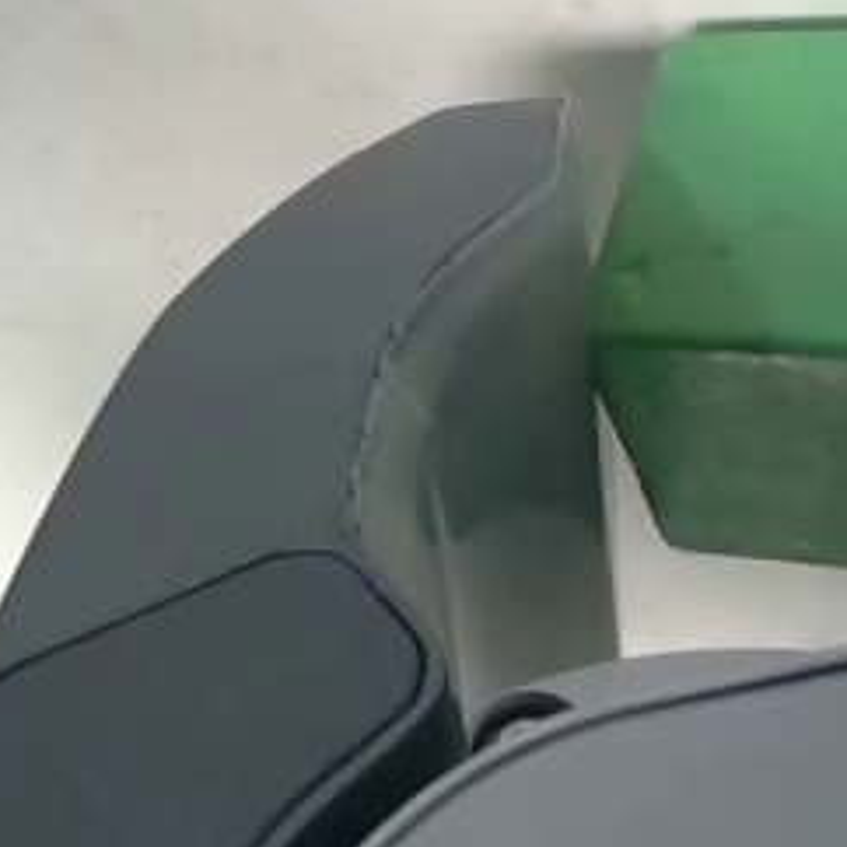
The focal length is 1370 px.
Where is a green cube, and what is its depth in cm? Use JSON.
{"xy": [831, 316], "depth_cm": 11.4}
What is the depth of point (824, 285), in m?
0.116
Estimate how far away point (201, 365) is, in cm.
9.0
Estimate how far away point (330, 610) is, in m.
0.072
